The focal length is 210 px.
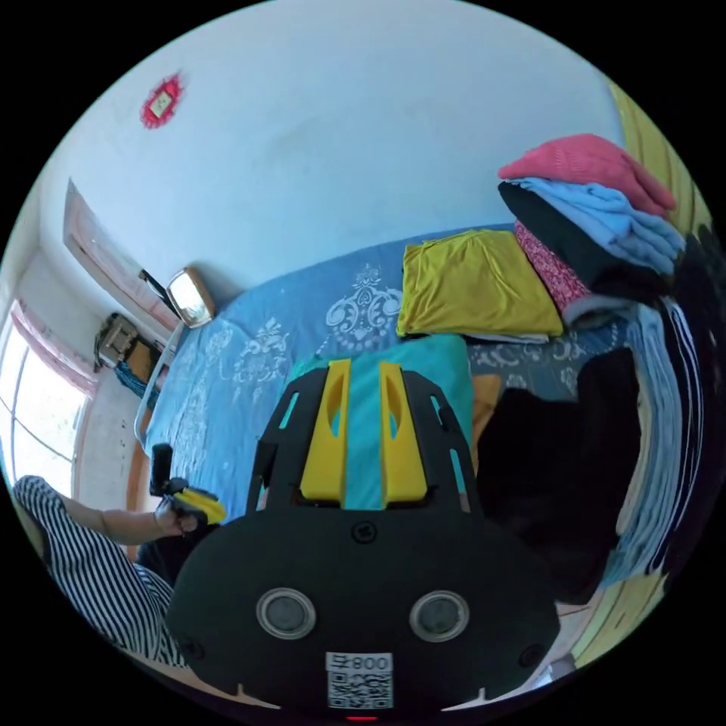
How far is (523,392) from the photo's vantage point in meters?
0.29

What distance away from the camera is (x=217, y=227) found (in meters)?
0.71

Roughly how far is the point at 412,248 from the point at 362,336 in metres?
0.33

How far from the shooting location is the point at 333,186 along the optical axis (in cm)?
58.1

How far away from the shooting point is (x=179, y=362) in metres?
1.04

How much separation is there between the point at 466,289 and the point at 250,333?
801 millimetres

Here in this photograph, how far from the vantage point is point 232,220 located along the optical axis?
689mm

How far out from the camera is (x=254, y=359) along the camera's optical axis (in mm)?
705

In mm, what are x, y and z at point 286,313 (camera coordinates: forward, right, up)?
(756, -295, 205)

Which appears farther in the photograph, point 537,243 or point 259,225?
point 259,225

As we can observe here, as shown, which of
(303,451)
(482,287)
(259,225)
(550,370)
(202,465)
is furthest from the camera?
(259,225)

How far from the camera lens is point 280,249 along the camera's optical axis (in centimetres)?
82.6

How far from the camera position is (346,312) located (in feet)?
2.06

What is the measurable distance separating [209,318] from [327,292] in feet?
2.93

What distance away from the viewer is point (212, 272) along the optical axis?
944 mm

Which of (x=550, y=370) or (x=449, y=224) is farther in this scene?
(x=449, y=224)

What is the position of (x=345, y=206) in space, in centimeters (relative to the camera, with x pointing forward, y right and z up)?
(64.5, -7.0, 59.0)

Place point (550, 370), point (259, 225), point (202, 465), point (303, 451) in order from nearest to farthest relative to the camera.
point (303, 451)
point (550, 370)
point (202, 465)
point (259, 225)

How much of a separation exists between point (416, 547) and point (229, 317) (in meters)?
1.23

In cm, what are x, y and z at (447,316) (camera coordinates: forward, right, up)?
(39.2, 16.2, 10.1)

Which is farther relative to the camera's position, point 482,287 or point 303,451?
point 482,287

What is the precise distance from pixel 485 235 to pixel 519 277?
203 mm

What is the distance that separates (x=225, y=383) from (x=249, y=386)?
166 mm
